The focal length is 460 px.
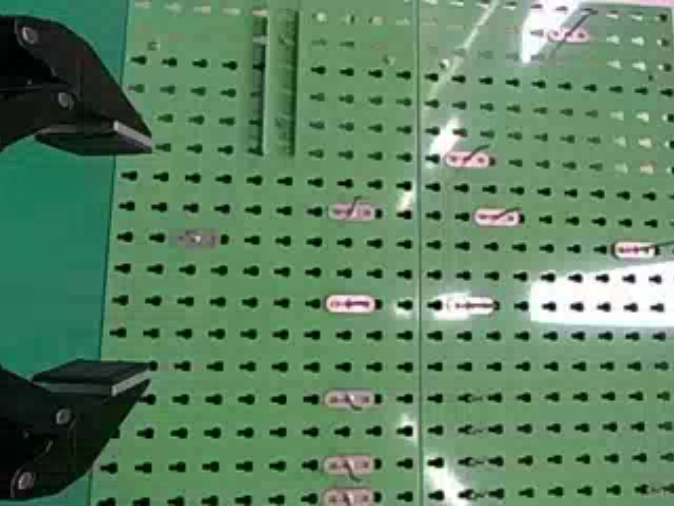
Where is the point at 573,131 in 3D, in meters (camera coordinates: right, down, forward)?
(0.469, -0.240, 0.889)

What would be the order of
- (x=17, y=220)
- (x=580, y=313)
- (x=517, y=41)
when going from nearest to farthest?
(x=17, y=220) < (x=580, y=313) < (x=517, y=41)

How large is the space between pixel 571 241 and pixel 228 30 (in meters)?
0.77

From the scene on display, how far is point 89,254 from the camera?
2.598 ft

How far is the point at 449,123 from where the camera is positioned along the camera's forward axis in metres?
0.87

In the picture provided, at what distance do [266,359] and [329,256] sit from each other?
21.2 centimetres

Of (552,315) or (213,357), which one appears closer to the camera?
(213,357)

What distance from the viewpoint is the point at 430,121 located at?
0.87 m

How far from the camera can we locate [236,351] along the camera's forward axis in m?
0.79

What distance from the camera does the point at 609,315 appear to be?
0.85m

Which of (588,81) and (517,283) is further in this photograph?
(588,81)

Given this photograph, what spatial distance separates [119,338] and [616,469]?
0.92 meters

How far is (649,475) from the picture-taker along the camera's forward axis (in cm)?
81.7

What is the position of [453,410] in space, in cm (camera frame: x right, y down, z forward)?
(20.9, 28.0, 80.5)

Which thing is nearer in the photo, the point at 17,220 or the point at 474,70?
the point at 17,220

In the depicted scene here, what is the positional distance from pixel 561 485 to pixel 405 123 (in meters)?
0.72

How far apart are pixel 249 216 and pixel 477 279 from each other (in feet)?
1.42

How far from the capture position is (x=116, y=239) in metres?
0.80

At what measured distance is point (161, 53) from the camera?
2.768ft

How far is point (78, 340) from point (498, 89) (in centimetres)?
89.7

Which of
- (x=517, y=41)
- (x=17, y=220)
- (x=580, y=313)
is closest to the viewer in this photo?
(x=17, y=220)

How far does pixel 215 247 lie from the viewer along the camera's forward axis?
809 millimetres

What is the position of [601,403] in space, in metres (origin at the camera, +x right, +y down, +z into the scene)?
(0.490, 0.279, 0.827)
